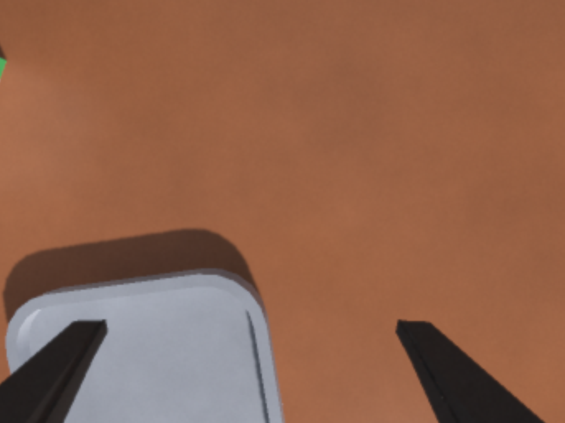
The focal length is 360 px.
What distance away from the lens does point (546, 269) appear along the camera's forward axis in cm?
17.2

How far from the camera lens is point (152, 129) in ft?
0.555

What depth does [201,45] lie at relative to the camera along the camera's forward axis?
16.6 centimetres

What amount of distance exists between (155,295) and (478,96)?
6.87 inches

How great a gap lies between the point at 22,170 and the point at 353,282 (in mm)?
173

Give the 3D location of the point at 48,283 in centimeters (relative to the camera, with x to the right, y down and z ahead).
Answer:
(-12.2, 3.8, 17.7)

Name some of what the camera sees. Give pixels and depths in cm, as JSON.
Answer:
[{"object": "tray", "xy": [165, 410], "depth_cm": 17.8}]

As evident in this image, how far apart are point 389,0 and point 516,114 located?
0.243 feet

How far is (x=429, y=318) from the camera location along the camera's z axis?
175mm

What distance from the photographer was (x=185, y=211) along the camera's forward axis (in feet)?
0.565

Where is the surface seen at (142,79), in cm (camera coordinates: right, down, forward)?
(-6.7, -6.2, 16.7)

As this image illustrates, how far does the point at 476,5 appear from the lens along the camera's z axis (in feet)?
0.534

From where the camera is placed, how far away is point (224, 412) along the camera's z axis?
0.177 m

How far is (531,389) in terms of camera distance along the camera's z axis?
0.176 metres
